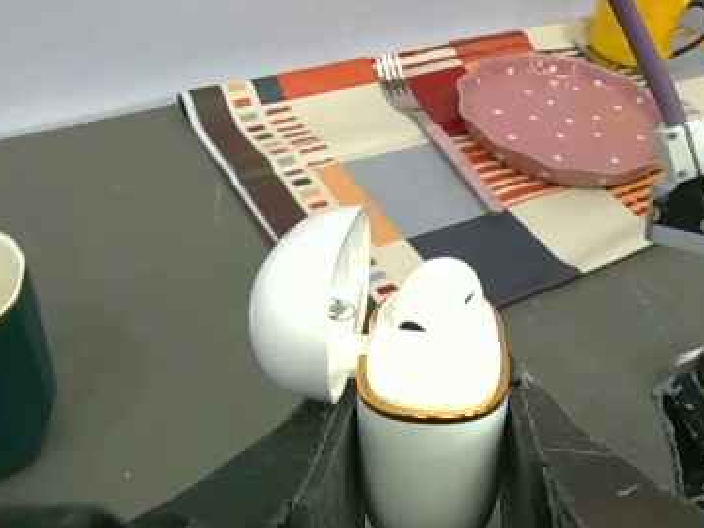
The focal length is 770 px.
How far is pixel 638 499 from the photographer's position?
0.080m

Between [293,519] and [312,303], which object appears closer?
[293,519]

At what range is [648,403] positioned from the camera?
1.488ft

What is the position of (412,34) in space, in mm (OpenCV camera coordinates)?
(64, -235, 788)

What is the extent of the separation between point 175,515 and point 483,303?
66 mm

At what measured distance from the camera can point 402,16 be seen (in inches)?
30.27

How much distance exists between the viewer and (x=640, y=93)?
698 millimetres

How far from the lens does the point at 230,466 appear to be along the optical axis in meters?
0.095

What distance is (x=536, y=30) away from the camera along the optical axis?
0.808 metres

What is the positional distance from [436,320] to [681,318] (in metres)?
0.445

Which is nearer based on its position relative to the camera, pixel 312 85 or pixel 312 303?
pixel 312 303

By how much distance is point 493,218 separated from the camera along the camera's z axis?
1.885 feet

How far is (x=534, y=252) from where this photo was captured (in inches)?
21.56

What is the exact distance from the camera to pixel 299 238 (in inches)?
4.82

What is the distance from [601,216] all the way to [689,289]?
3.57 inches

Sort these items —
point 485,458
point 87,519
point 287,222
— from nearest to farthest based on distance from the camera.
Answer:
point 87,519 < point 485,458 < point 287,222

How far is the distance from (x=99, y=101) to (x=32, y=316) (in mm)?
344

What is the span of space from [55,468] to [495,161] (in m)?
0.397

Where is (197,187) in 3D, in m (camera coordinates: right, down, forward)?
(-0.113, -0.056, 0.582)

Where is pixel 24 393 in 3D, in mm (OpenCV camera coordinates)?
(-149, 59, 364)

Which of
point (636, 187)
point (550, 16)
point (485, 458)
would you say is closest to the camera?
point (485, 458)

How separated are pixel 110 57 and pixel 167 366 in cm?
30.8

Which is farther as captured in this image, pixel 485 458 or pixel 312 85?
pixel 312 85
